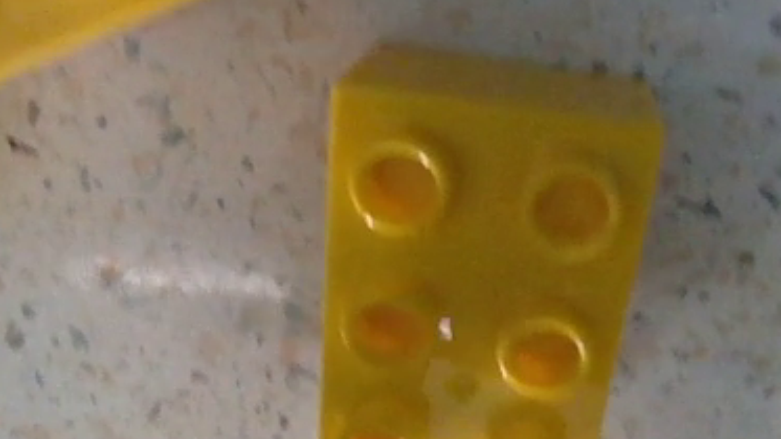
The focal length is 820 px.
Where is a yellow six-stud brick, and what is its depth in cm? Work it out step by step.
Position in the image: (486, 276)
Edges: (324, 253), (628, 304)
Size in the image = √((628 - 324)² + (304 - 253)²) = 308 px
Physical size ≈ 3.2 cm
Distance from the camera = focal length × physical size / size in the image = 820 × 3.2 / 308 = 8.5 cm
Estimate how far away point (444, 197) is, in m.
0.078
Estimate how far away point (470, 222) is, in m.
0.082
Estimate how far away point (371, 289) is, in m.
0.085
